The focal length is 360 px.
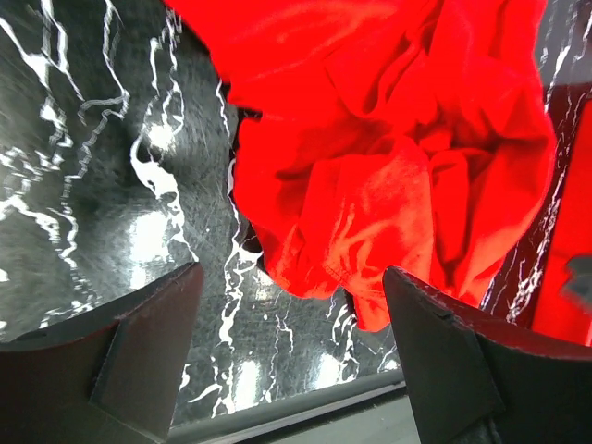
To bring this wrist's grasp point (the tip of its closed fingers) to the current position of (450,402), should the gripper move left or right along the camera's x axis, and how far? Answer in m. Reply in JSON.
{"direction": "right", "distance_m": 0.039}

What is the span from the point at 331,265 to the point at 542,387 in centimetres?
16.8

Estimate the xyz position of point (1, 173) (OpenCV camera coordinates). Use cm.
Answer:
(-13.2, -2.3, 15.9)

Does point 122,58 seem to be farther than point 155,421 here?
Yes

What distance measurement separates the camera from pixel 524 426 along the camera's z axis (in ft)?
0.204

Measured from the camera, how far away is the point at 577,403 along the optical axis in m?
0.052

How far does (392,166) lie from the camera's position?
7.94 inches

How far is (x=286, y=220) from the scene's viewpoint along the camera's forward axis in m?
0.219

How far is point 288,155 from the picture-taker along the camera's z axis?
0.724ft

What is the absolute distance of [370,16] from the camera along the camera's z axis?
21.8 centimetres

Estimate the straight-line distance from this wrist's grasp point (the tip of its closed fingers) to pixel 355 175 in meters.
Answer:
0.079

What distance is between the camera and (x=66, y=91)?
16.3cm

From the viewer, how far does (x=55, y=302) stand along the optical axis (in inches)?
7.35

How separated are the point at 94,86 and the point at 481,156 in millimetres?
250

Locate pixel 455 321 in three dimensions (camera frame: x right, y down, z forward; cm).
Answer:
(3.9, 2.3, 8.7)

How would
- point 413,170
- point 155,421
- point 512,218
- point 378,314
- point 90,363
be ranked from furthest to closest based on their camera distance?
1. point 378,314
2. point 512,218
3. point 413,170
4. point 155,421
5. point 90,363

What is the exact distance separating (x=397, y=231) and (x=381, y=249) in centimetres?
1.4

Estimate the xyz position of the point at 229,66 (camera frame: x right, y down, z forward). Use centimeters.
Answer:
(-3.6, -8.4, 18.9)

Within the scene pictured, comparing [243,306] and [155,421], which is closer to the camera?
[155,421]

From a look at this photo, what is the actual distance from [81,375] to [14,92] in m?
0.147

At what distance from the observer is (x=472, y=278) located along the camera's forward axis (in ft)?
0.839

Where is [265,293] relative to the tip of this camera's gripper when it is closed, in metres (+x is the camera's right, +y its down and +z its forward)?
(-0.021, 0.030, 0.111)

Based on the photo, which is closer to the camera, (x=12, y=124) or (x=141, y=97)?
(x=12, y=124)

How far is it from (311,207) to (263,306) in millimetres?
92

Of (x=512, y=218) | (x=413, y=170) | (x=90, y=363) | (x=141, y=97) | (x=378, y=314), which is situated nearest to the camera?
(x=90, y=363)

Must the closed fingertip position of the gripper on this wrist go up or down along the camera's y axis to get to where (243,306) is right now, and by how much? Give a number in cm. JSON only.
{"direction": "down", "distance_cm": 3.8}

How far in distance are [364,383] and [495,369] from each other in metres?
0.328
